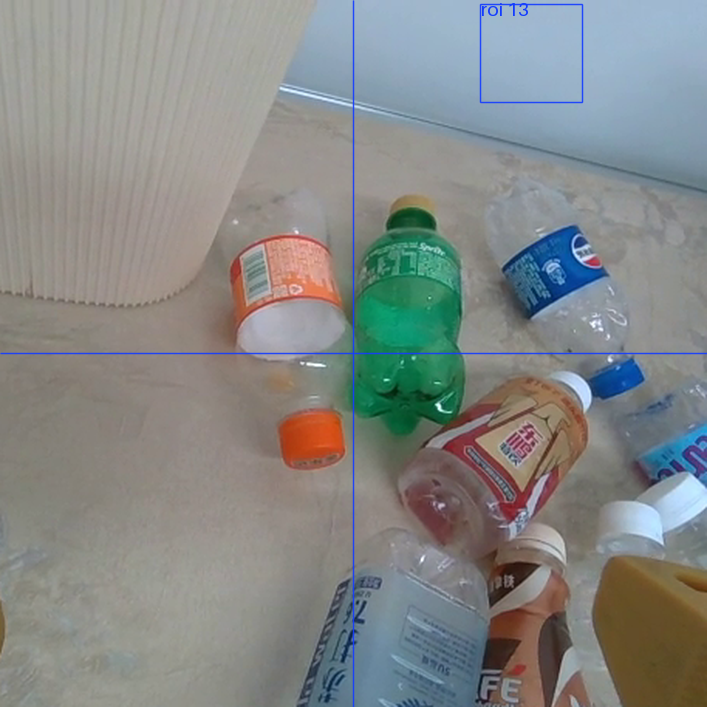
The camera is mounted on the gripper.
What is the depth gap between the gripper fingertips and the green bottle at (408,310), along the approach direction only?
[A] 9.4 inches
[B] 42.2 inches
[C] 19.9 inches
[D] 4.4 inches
[A] 9.4 inches
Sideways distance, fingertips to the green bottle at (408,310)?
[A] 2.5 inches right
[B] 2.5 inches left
[A] 2.5 inches right
